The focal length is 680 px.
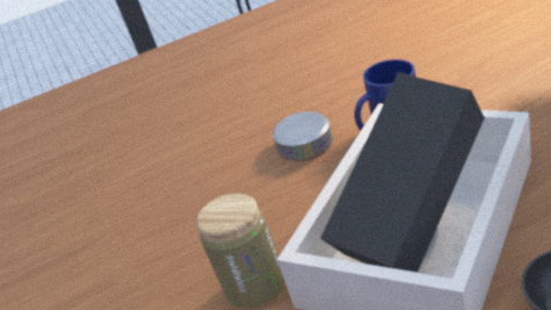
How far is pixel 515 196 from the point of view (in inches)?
30.47

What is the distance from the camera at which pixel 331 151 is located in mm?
978

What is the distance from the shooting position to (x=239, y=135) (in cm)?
107.8

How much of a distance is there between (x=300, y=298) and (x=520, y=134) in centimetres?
32.0

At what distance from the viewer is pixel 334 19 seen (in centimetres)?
134.9

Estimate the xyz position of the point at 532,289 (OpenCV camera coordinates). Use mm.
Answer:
(259, 136, 656)

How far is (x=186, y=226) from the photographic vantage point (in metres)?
0.922

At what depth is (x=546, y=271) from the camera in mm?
668

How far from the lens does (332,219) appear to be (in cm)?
71.6

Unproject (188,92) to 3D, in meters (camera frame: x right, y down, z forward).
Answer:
(-0.154, -0.112, 1.245)

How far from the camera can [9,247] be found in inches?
38.95

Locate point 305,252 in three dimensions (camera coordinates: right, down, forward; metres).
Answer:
(0.033, 0.106, 0.732)

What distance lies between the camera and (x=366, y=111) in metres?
1.041
